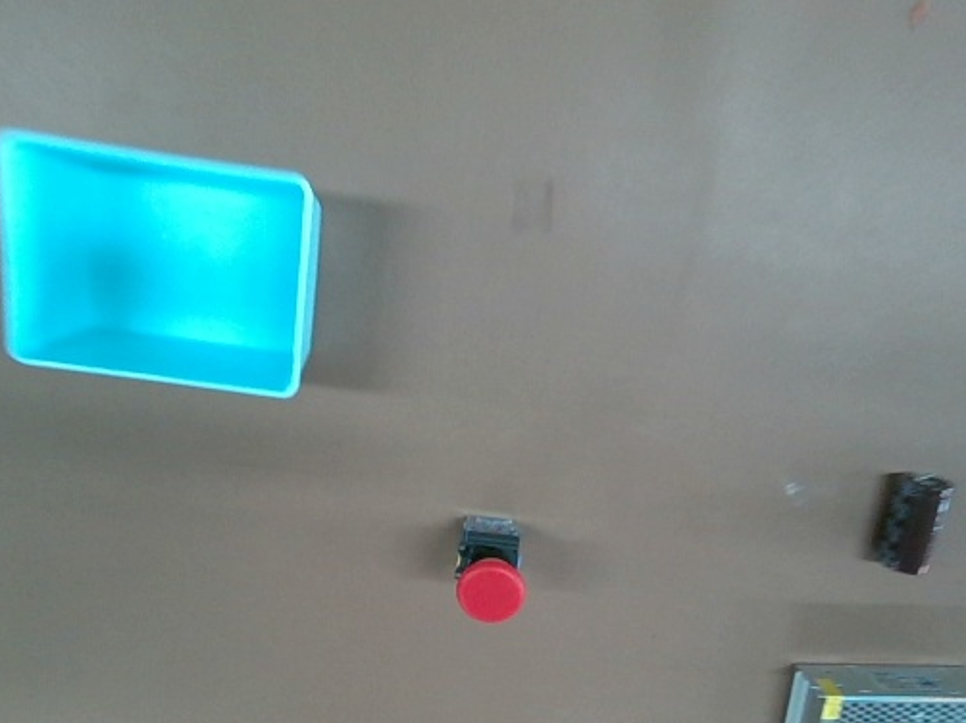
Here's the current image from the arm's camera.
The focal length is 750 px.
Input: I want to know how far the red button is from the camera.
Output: Around 418 millimeters.
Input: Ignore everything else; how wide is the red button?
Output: Around 38 millimeters.
